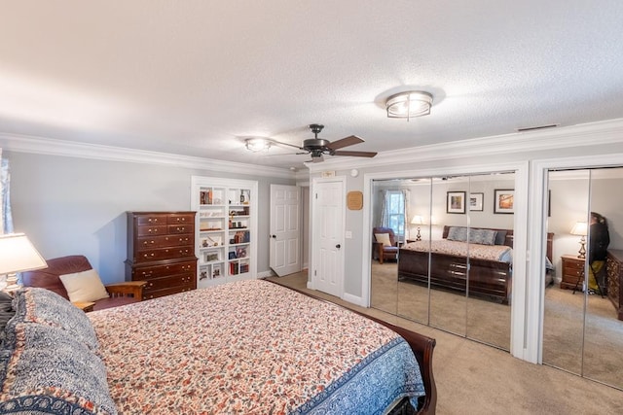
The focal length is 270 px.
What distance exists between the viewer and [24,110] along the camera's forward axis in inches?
88.0

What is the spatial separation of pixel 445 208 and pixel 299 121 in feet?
7.45

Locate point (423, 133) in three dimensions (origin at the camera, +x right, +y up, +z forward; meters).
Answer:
(1.20, 0.79, 2.93)

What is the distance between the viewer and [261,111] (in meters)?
2.23

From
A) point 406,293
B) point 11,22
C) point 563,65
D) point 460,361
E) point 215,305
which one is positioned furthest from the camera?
point 406,293

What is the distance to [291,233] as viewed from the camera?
20.1ft

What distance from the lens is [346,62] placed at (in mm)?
1473

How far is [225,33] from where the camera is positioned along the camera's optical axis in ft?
4.05

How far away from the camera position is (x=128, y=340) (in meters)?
1.74

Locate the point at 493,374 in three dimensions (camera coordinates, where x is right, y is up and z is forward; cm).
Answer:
(174, -160, 263)

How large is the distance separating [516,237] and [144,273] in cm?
453

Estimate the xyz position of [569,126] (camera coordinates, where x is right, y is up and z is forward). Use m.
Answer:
(2.38, 0.74, 2.53)

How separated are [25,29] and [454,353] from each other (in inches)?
161

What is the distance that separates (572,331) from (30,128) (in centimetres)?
582

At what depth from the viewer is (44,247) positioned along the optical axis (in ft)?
10.9

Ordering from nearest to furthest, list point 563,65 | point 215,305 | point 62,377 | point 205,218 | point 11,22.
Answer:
point 62,377
point 11,22
point 563,65
point 215,305
point 205,218

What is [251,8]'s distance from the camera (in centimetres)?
107

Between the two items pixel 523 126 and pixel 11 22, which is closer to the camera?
pixel 11 22

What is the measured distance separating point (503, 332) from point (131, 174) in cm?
524

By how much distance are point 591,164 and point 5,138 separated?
600 centimetres

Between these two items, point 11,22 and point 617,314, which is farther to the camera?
point 617,314

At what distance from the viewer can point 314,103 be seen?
205 cm

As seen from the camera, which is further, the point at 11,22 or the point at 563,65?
the point at 563,65
